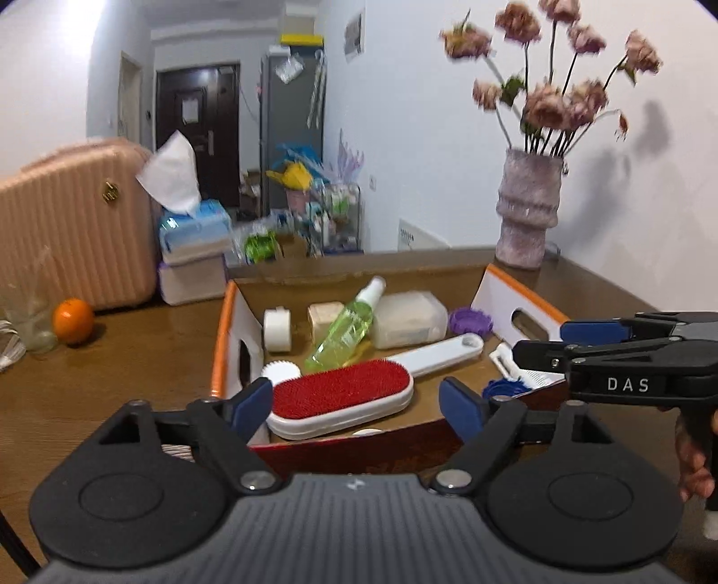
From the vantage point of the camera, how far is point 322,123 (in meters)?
2.68

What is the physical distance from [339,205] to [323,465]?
1925mm

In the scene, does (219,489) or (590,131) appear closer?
(219,489)

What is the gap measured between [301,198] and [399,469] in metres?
2.50

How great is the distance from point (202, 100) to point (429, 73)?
3.71m

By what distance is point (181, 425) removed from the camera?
0.278 feet

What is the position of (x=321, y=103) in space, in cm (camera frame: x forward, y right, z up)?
(259.2, -32.5, 173.7)

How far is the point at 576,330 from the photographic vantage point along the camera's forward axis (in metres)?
0.21

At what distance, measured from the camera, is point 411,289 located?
405 mm

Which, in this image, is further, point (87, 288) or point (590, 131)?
point (590, 131)

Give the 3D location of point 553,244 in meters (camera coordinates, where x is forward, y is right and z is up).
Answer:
(0.724, 0.485, 0.139)

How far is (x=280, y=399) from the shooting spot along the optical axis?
9.86 inches

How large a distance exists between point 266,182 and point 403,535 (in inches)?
121.52

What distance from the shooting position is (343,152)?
230.0 cm

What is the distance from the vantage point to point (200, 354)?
1.123 ft

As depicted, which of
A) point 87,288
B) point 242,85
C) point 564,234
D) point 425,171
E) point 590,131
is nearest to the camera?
point 87,288

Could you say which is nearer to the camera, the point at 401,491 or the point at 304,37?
the point at 401,491

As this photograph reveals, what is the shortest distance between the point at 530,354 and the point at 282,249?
2296mm

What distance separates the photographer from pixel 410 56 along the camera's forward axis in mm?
1248

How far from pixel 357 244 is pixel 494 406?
2.10 m

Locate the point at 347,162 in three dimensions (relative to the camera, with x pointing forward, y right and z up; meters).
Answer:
(2.218, -0.072, 0.966)

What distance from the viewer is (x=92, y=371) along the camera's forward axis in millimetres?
289

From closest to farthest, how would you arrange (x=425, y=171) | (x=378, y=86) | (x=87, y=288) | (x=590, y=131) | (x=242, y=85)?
(x=87, y=288)
(x=590, y=131)
(x=425, y=171)
(x=378, y=86)
(x=242, y=85)
